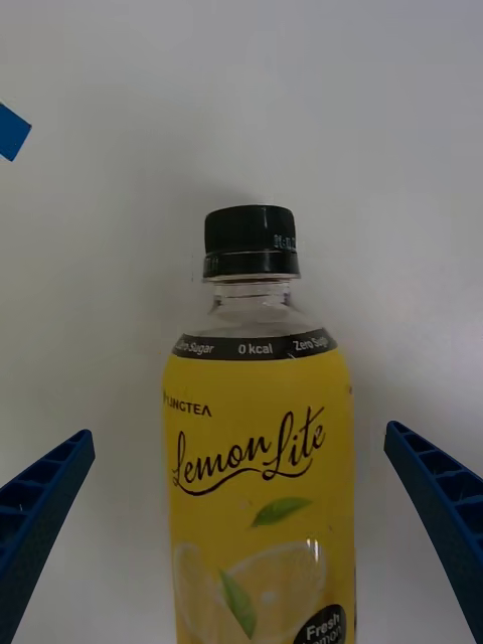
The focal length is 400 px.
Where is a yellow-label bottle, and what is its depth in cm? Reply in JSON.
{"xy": [257, 473], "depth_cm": 10.7}
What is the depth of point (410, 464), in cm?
12.6
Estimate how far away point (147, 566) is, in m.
0.19
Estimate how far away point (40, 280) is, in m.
0.18
